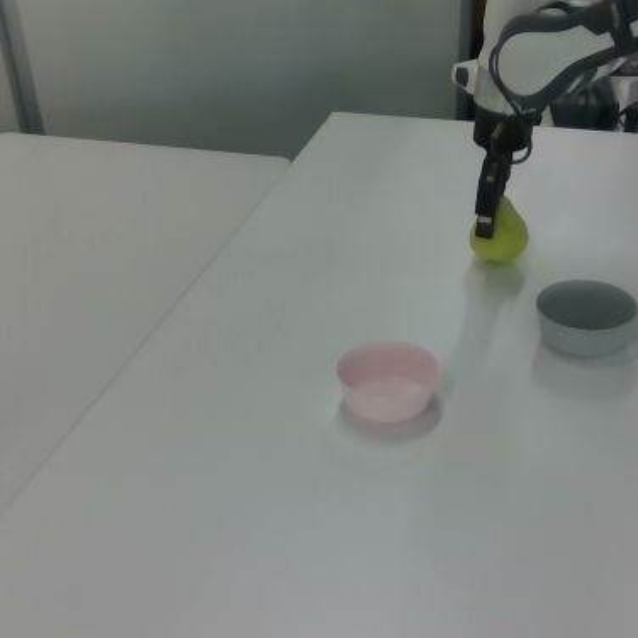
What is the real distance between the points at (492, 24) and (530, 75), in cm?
14.1
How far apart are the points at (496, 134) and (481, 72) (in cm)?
8.0
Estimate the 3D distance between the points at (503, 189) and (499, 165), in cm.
3.9
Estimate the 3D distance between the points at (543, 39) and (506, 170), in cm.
25.8
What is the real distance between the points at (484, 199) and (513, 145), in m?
0.075
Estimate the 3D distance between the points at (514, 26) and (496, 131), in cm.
18.7
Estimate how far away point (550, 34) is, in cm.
109.6
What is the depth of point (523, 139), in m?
1.309
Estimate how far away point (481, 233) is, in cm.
138.6
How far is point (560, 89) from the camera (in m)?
1.121
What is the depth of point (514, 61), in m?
1.125
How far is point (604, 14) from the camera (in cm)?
105.4
